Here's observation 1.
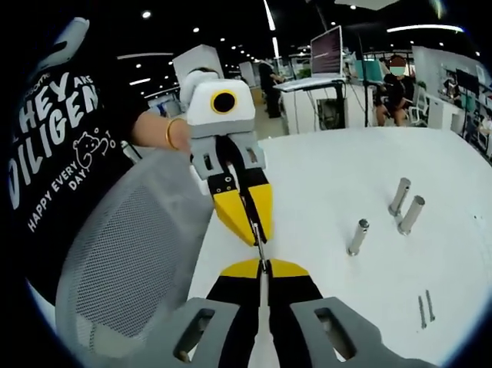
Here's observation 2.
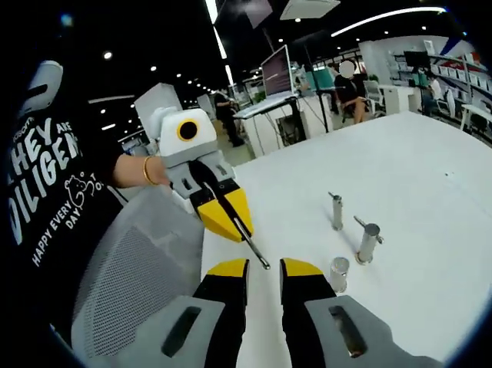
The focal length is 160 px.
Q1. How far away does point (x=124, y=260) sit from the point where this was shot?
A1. Approximately 7.1 inches

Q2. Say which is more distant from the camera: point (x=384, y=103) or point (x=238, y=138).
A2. Point (x=238, y=138)

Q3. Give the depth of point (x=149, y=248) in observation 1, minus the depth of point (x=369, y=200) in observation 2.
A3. -1.4 inches

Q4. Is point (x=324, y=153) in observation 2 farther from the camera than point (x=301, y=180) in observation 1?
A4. Yep

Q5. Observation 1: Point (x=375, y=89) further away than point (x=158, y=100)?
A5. Nope

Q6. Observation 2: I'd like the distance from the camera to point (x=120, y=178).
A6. Approximately 11.4 inches

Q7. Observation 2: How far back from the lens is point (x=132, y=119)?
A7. Approximately 144.4 inches

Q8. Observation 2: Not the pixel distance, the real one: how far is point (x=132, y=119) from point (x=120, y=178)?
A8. Approximately 208.7 inches

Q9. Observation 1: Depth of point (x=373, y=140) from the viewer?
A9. Approximately 15.4 inches

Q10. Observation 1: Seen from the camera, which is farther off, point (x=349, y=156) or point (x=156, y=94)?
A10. Point (x=156, y=94)

